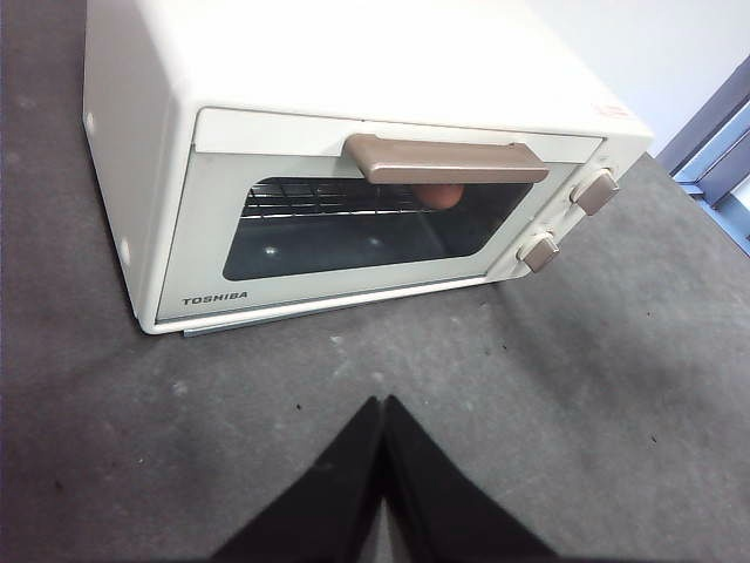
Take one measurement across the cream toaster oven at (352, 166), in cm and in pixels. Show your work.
Physical size: about 40.2 cm
Edges: (95, 166), (627, 166)
Size in the image = 627 - 95 = 532 px
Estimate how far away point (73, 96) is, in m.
0.48
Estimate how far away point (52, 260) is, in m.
0.37
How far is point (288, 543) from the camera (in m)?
0.07
